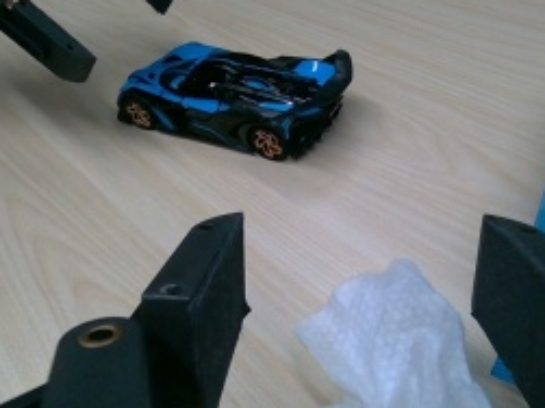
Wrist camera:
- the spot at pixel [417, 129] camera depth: 26.0 centimeters
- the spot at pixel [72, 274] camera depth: 22.2 centimeters
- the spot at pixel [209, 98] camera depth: 26.6 centimeters
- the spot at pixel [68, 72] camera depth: 24.4 centimeters
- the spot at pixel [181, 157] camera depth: 27.2 centimeters
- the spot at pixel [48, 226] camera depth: 24.7 centimeters
